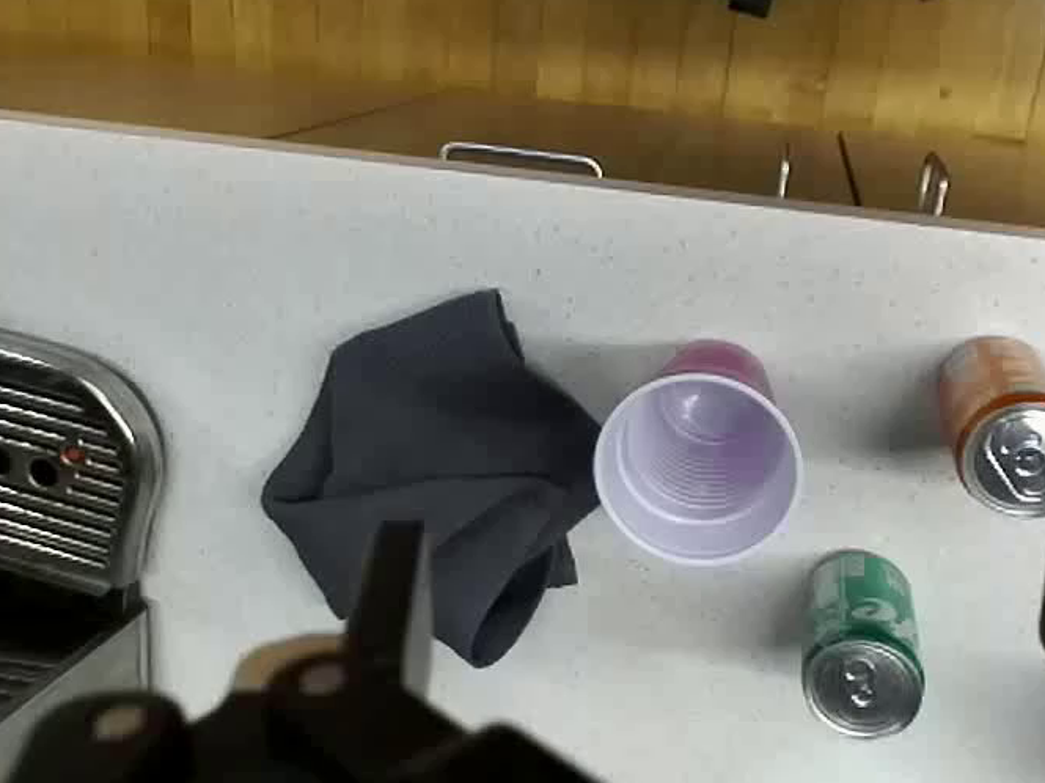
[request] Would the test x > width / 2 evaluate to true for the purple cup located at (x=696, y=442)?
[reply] yes
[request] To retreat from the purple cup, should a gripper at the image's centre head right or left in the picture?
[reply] left
